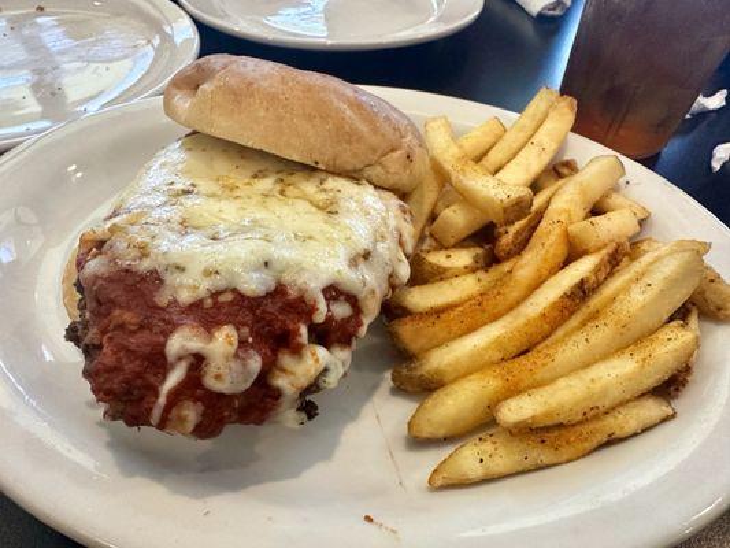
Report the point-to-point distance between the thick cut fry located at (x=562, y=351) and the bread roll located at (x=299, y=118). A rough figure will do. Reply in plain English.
The thick cut fry located at (x=562, y=351) and the bread roll located at (x=299, y=118) are 126 mm apart.
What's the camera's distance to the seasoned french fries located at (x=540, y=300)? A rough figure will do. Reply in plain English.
The picture puts the seasoned french fries located at (x=540, y=300) at a depth of 349 mm.
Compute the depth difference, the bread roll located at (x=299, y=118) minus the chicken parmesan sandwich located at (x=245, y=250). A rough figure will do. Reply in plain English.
Relative to the camera, the bread roll located at (x=299, y=118) is deeper than the chicken parmesan sandwich located at (x=245, y=250) by 55 mm.
